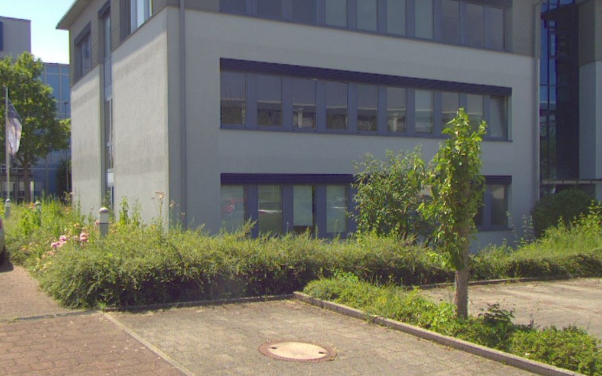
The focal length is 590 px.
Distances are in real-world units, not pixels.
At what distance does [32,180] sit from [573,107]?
35.4 meters

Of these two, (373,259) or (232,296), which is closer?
(232,296)

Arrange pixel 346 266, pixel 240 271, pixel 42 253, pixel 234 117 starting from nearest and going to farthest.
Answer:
pixel 240 271 → pixel 346 266 → pixel 42 253 → pixel 234 117

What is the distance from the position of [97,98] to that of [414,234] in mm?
14844

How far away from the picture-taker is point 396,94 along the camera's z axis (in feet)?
67.4

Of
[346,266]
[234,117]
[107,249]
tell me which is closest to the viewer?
[107,249]

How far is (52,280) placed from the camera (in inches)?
304

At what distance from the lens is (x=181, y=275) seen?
7613 mm

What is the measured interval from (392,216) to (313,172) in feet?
19.9

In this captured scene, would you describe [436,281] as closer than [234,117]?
Yes

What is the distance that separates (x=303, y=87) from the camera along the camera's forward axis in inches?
729

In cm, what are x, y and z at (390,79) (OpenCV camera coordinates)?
(286, -342, 2009)

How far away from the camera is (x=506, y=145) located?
23083mm

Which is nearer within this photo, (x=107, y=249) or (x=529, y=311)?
(x=107, y=249)

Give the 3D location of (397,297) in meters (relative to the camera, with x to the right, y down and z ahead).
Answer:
(1.20, 1.35, 7.72)

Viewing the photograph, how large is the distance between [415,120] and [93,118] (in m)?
12.5

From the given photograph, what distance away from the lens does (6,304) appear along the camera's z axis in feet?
22.9

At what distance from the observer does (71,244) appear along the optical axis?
792cm

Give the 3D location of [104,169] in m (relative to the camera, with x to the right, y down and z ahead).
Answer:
(-7.70, -0.71, 22.19)

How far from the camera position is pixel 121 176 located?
774 inches

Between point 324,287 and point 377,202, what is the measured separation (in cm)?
496

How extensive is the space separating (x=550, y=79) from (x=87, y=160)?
63.7 feet

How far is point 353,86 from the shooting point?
1947cm
